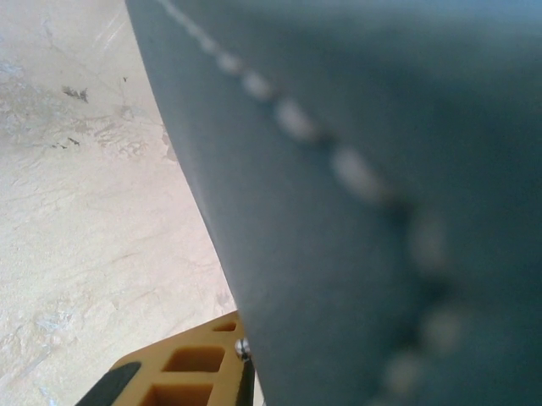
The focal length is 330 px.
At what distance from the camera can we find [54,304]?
27.0cm

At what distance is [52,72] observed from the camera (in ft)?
1.253

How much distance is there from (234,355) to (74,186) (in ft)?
1.089

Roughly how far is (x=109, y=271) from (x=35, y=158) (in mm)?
130

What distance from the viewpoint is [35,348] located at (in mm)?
246

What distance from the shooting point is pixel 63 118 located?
36.3 centimetres

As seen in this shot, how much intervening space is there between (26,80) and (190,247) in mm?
257

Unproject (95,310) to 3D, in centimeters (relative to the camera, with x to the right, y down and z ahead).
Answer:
(-15.4, 9.8, 29.3)

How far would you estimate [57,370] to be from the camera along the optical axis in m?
0.250

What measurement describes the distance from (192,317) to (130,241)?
0.360ft

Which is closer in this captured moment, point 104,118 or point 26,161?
point 26,161

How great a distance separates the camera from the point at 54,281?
0.912 feet

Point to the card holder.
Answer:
[381,169]

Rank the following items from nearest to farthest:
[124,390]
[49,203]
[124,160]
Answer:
[124,390], [49,203], [124,160]

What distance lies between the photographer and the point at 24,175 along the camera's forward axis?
0.300m

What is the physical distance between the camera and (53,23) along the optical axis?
420 mm

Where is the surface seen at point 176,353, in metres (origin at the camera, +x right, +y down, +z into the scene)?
(-0.020, 0.033, 0.071)

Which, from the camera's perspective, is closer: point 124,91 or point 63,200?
point 63,200
